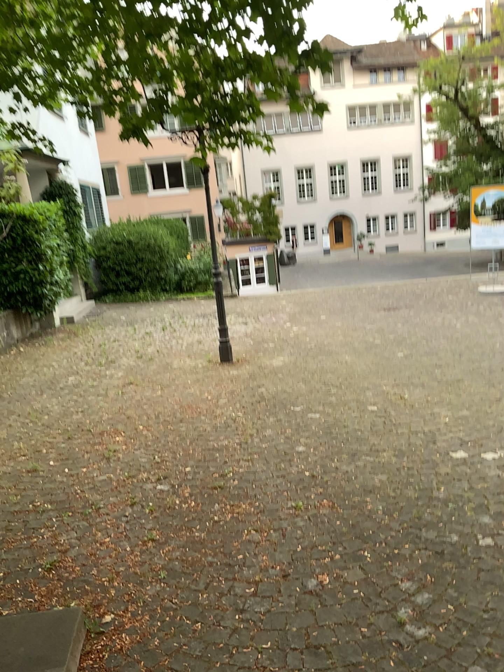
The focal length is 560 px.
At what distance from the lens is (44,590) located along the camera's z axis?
2.64 m

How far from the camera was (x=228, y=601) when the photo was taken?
2420 millimetres

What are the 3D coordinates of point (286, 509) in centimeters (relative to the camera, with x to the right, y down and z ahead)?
(19, 100, 320)

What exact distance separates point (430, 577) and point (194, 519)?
4.33 feet

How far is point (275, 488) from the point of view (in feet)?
11.5

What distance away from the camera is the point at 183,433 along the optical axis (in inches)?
183

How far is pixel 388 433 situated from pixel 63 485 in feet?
7.82

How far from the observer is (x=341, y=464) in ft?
12.3

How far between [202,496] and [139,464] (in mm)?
786

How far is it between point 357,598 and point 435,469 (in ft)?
4.56

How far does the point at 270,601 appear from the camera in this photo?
94.3 inches

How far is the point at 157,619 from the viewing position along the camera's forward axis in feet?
7.68

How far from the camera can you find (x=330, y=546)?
277 cm

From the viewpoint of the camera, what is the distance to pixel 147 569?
271cm

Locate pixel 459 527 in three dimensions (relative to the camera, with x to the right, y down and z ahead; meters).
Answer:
(1.04, 0.98, 2.82)

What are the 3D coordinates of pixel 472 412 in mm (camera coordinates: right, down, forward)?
(1786, 635, 4551)
